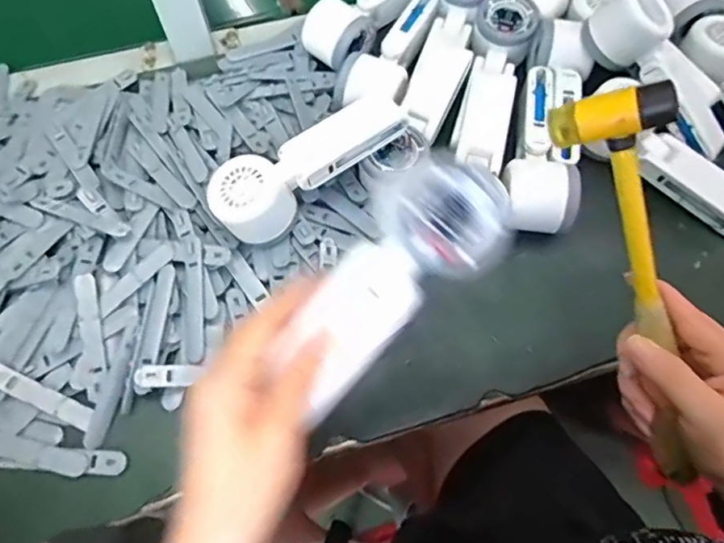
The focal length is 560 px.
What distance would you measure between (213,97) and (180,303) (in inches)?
8.04

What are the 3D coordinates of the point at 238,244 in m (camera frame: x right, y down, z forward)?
(-0.099, -0.022, 0.444)

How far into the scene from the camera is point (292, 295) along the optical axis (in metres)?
0.28

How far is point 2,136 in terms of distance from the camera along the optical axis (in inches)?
19.72

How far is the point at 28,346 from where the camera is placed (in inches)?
16.30

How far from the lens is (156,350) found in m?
0.42

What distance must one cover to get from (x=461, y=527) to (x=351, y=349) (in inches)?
12.58

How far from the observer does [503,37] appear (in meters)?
0.52

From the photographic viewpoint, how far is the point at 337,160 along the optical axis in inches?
17.05

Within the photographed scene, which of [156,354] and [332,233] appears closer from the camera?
[156,354]

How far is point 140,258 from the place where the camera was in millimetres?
439

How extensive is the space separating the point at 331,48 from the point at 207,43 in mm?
130

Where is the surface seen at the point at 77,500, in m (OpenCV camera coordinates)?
(-0.198, 0.158, 0.396)

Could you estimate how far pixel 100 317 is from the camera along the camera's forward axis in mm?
421

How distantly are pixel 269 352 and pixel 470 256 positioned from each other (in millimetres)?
110

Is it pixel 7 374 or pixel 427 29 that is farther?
pixel 427 29

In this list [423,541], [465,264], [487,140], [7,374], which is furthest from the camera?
[423,541]

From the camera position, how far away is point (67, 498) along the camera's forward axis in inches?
15.61

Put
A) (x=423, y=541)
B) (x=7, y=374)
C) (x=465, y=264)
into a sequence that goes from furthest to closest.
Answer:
(x=423, y=541) → (x=7, y=374) → (x=465, y=264)

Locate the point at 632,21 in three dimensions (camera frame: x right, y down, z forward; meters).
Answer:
(0.229, -0.213, 0.462)

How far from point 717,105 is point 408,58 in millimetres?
292

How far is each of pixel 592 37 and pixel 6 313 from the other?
0.54m

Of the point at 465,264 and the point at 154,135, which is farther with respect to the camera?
the point at 154,135
